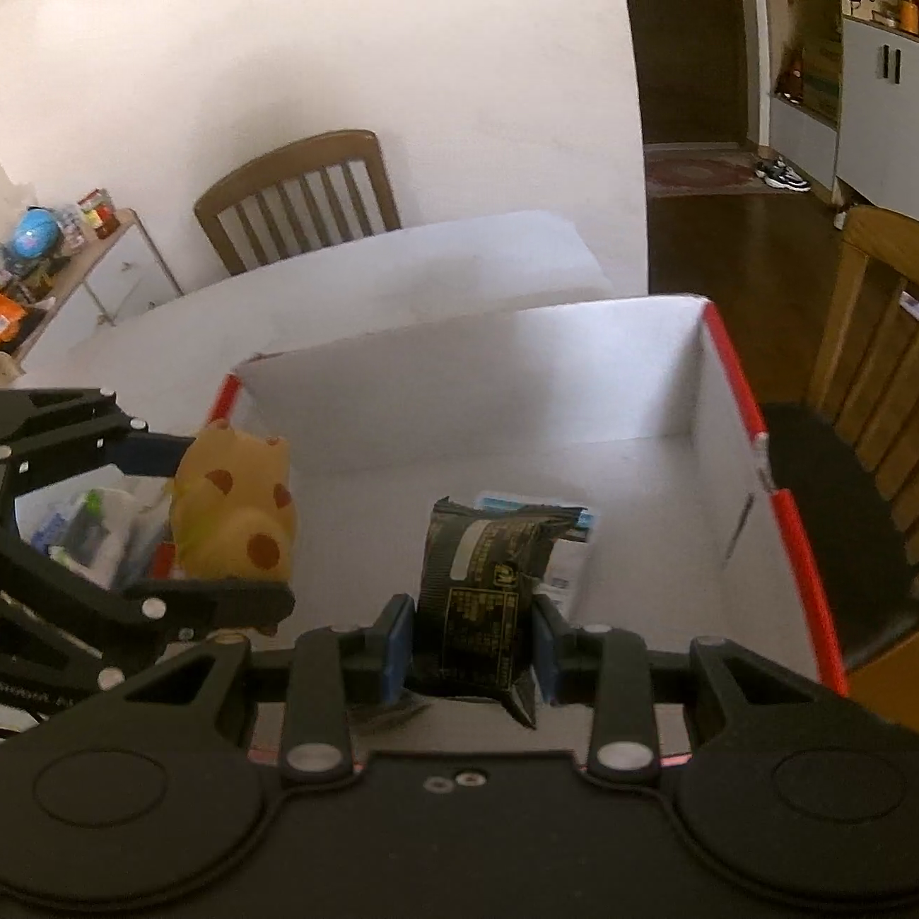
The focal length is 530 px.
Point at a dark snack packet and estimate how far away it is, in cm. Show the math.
Position in the image: (485, 560)
Edges: (465, 696), (507, 511)
Span in the image = sqrt((507 - 465)**2 + (696 - 511)**2) = 190 px
Physical span ~ 5.3 cm
Distance = focal length * physical span / span in the image = 530 * 5.3 / 190 = 14.8 cm
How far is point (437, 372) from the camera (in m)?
0.29
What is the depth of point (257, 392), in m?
0.30
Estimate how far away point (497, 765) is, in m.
0.06
